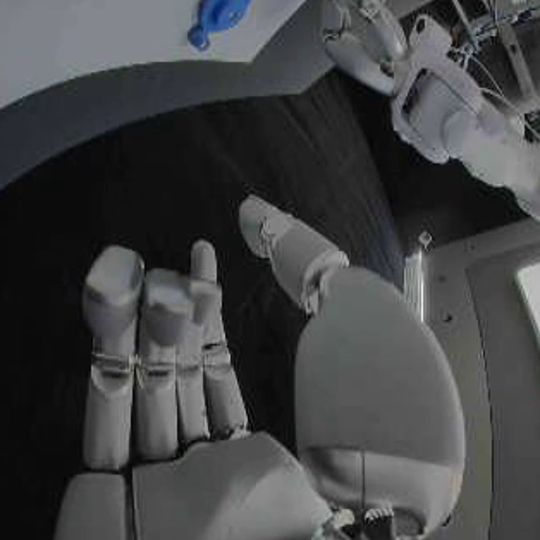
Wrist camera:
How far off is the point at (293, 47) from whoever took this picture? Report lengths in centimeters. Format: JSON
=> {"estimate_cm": 39.7}
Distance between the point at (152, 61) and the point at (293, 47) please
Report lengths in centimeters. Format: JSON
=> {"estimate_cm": 31.7}
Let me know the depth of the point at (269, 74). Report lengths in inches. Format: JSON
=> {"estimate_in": 18.2}
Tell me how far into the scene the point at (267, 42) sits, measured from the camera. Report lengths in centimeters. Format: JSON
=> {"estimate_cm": 32.6}
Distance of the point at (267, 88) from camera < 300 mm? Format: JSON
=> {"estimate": false}
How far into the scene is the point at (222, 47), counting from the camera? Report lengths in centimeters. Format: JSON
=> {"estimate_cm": 26.4}
